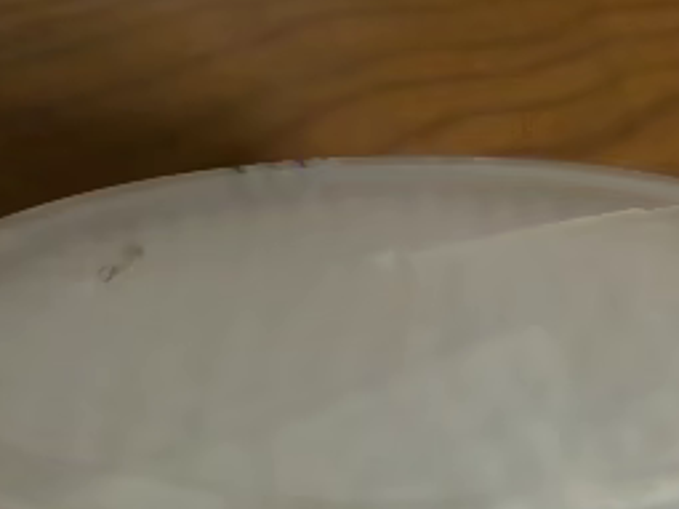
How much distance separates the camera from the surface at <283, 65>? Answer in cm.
Around 21.8 cm.
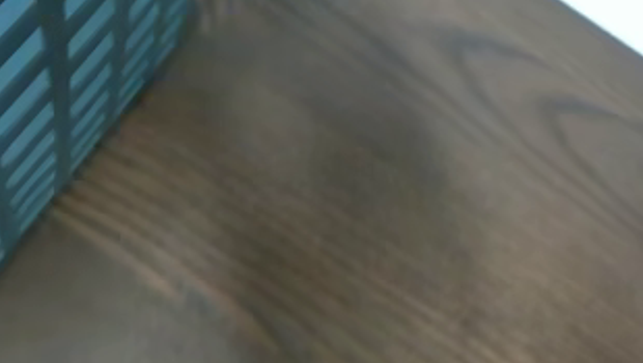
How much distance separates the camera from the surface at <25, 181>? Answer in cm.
Around 27.4 cm.
